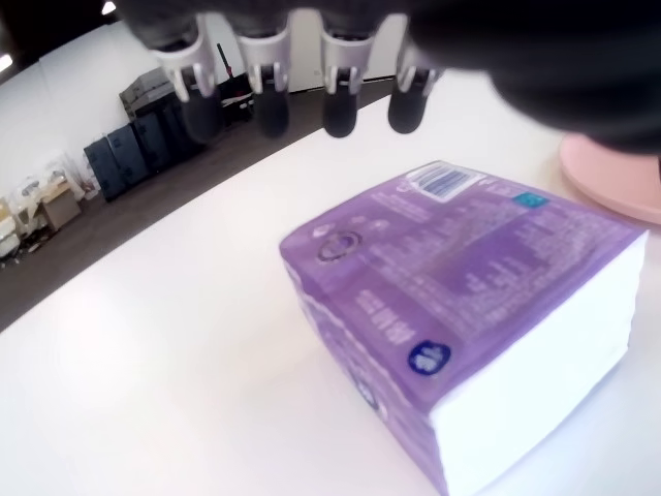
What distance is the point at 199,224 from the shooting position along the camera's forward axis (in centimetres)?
47.1

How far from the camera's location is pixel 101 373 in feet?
0.871

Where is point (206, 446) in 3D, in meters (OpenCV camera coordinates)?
(-0.057, 0.092, 0.179)

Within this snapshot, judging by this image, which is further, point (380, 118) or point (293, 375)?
point (380, 118)

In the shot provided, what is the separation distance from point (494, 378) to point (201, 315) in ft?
0.769

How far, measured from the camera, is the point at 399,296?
0.120 metres

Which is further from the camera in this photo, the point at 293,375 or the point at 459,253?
the point at 293,375

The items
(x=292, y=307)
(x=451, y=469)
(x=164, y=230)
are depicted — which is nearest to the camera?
(x=451, y=469)

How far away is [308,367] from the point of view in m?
0.205

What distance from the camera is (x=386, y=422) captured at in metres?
0.147

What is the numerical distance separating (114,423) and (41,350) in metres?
0.196

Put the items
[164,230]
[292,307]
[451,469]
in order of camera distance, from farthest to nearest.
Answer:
[164,230], [292,307], [451,469]

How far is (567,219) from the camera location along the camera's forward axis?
118 millimetres

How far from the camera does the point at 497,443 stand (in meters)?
0.110

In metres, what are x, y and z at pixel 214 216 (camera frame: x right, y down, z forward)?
(-0.129, -0.037, 0.476)

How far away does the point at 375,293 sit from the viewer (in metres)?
0.126

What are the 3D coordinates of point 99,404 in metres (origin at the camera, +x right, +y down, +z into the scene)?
(-0.148, 0.101, 0.233)

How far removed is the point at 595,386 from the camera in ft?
0.431

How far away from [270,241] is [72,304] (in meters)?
0.248

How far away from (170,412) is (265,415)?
0.204ft

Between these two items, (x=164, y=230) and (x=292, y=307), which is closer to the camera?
(x=292, y=307)

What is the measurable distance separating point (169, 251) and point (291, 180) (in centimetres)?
16.1

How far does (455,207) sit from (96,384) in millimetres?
258
